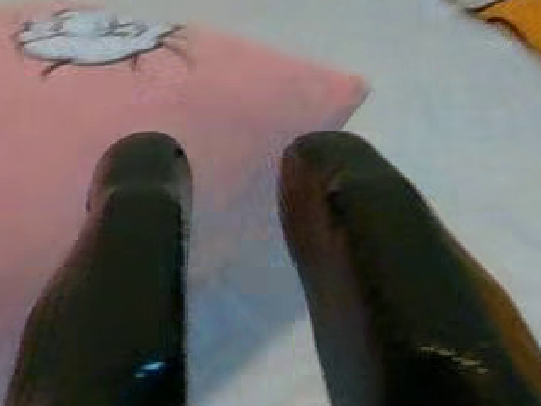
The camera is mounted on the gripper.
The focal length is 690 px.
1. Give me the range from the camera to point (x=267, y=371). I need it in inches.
12.4 inches
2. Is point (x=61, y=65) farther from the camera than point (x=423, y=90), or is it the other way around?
Point (x=423, y=90)
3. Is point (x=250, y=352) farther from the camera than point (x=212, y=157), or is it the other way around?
Point (x=250, y=352)
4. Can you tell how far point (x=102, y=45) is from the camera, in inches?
11.1 inches
